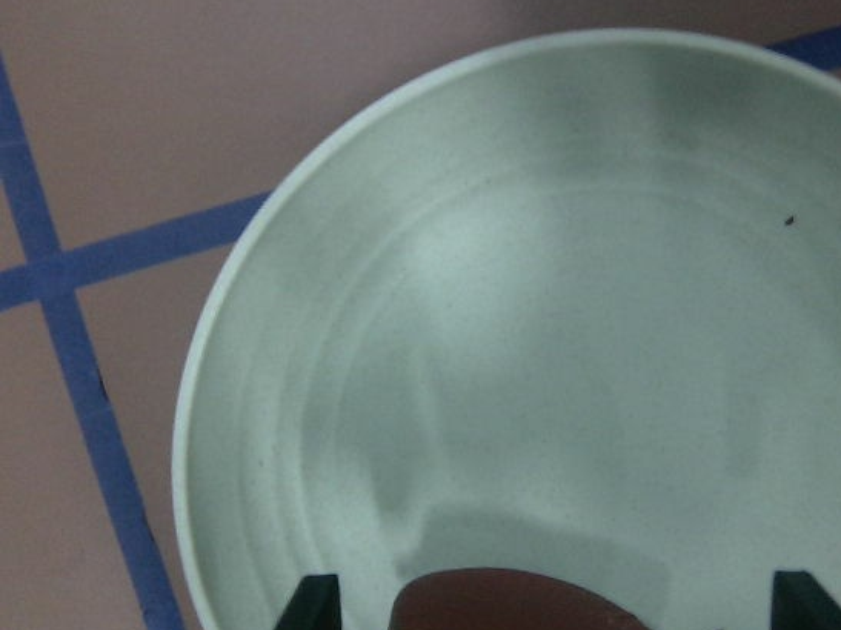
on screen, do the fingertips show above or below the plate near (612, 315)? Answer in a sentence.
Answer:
The fingertips appear below the plate near (612, 315) in the 2D image.
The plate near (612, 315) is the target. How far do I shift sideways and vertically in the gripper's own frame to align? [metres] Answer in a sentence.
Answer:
Move 0.017 m to the right and 0.060 m up.
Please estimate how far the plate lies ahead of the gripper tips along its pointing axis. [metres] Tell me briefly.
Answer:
Around 0.023 m forward.
